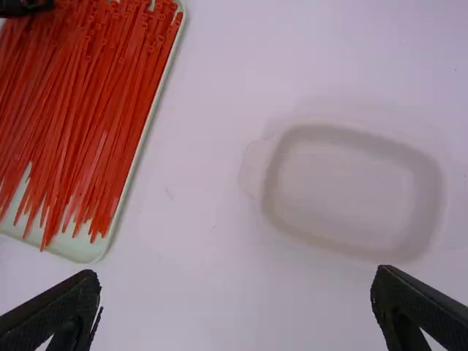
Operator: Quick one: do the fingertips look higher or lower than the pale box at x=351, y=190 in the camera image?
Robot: Lower
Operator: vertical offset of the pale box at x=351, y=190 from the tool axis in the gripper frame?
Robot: Down by 0.087 m
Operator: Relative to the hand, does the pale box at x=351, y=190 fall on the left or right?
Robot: right
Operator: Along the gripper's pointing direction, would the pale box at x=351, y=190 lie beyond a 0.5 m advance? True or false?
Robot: False
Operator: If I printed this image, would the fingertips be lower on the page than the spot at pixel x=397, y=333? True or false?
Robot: False
